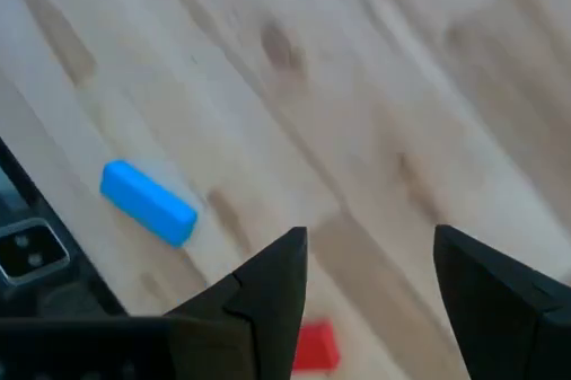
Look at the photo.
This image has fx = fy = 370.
Q: The gripper is over the blue bar block @ (x=148, y=203) and must go to the red block @ (x=316, y=352). Which way across the image should it move, left or right?
[A] right [B] left
A: A
Q: If a detector's box slid from the red block @ (x=316, y=352) onto the blue bar block @ (x=148, y=203) by mistake, did it slide right or left?
[A] right [B] left
A: B
